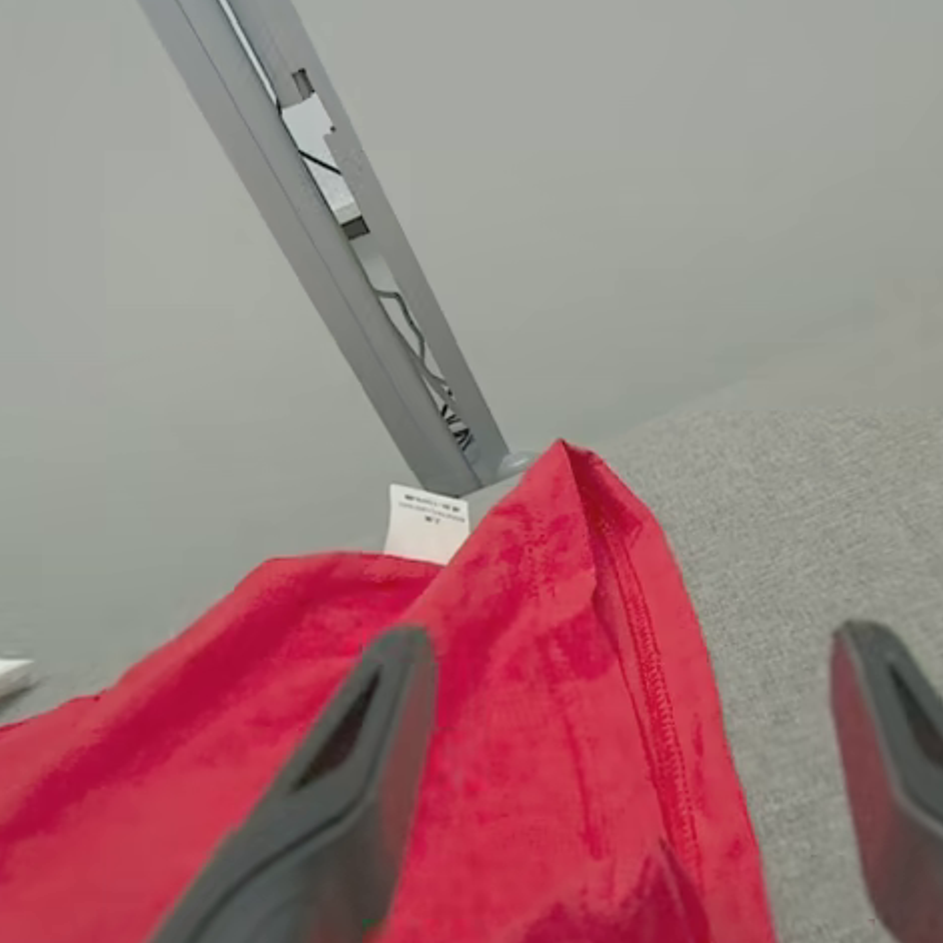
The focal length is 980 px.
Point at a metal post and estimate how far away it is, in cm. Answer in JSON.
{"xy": [281, 145], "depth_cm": 54.7}
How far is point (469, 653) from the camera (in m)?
0.24
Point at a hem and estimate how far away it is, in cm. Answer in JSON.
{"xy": [619, 729], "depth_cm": 21.5}
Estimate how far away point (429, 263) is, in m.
0.59
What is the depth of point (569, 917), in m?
0.15
